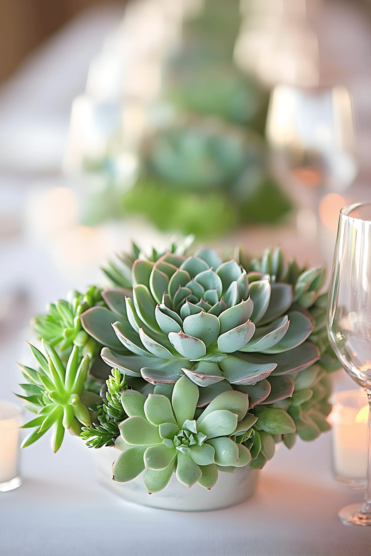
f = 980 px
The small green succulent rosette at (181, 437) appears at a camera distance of 0.664 m.
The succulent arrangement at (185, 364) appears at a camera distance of 0.693 m.
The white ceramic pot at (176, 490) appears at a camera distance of 0.716 m.
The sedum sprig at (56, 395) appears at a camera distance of 0.688 m.
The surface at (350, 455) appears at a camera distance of 0.786 m.
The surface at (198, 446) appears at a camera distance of 0.661 m.
